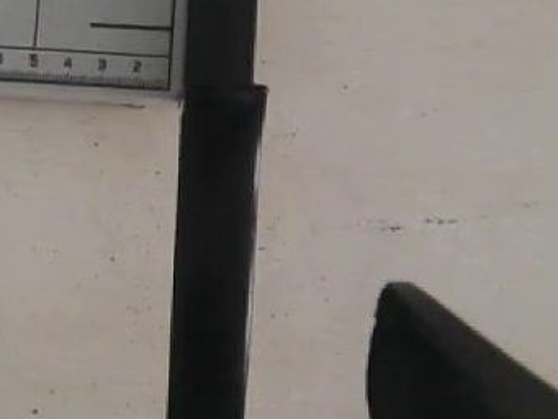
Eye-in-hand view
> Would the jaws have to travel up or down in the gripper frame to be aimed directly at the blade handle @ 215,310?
down
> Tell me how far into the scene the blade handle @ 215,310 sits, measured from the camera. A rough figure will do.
around 7 inches
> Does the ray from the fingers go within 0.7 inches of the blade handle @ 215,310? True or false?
false
